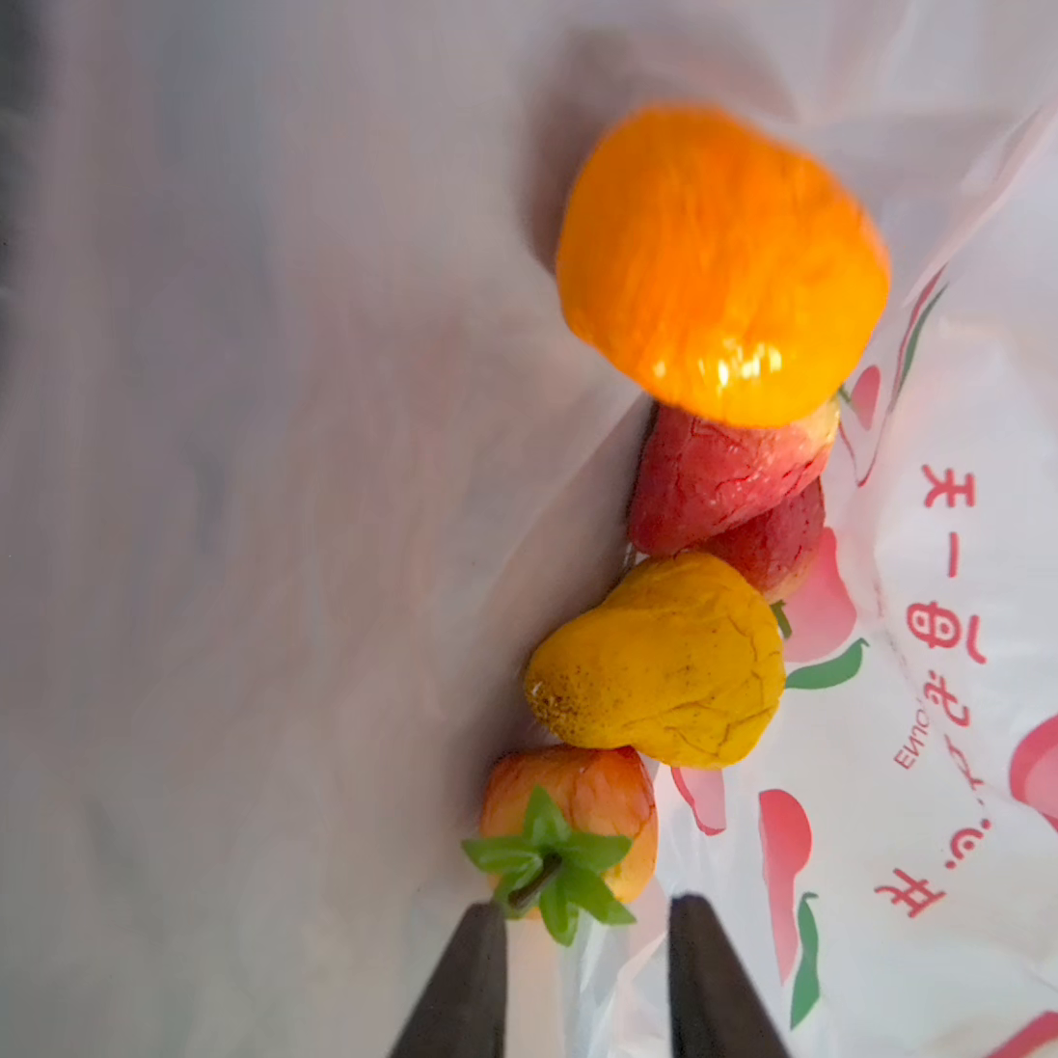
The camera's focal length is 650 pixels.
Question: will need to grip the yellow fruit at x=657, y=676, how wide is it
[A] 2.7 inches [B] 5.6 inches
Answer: [A] 2.7 inches

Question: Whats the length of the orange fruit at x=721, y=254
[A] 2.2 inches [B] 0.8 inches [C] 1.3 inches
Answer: [A] 2.2 inches

